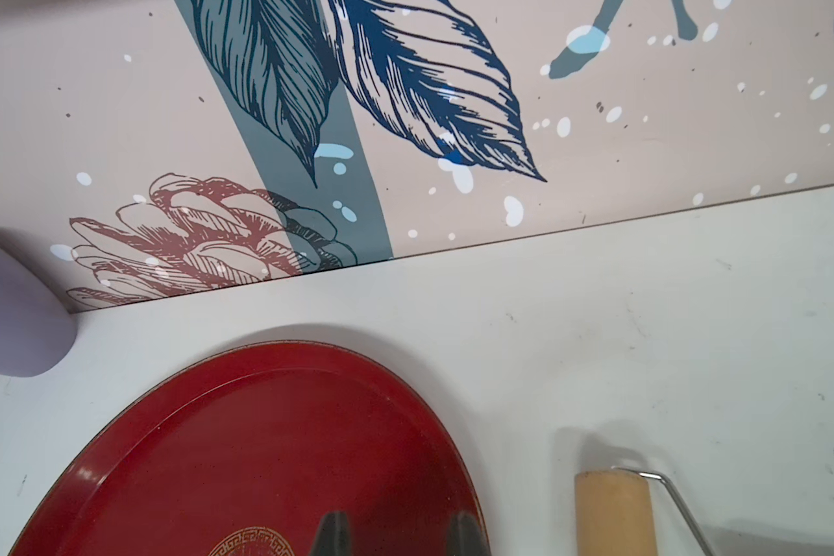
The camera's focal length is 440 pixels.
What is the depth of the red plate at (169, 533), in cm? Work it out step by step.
Actual span ≈ 28.9 cm
Opposite edges: (30, 520), (476, 499)
Span in pixels = √((476 - 30)² + (520 - 499)²) = 446 px
Distance from the camera = focal length · actual span / span in pixels = 440 · 28.9 / 446 = 28.5 cm
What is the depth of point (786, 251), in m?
0.344
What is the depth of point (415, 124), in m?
0.329
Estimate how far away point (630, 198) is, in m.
0.385
